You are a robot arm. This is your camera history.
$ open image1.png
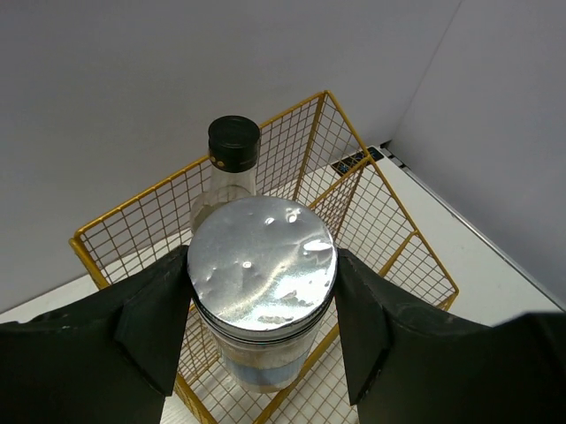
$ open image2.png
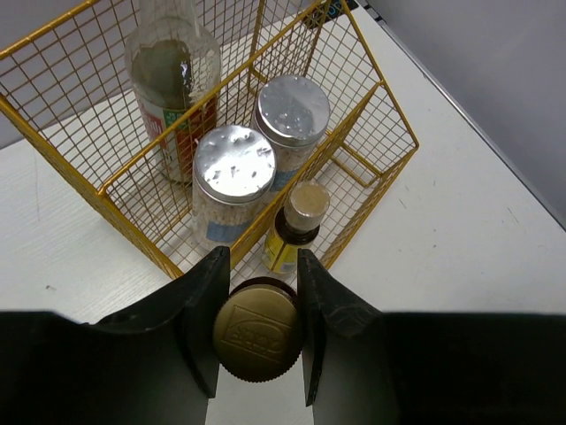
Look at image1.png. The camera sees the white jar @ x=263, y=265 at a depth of 13 cm.
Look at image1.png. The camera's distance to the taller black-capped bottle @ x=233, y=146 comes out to 20 cm.
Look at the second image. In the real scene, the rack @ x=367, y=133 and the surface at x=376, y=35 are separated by 18 cm, point to point.
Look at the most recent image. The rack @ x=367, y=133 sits 49 cm from the camera.
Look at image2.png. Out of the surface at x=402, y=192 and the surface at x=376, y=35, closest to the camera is the surface at x=402, y=192.
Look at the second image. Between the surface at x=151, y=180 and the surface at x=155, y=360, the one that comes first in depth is the surface at x=155, y=360.
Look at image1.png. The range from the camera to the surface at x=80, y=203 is 36 cm.
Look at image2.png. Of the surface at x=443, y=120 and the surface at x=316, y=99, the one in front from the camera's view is the surface at x=316, y=99.
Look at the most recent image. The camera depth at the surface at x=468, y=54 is 53 cm.
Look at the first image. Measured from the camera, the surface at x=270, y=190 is 53 cm away.
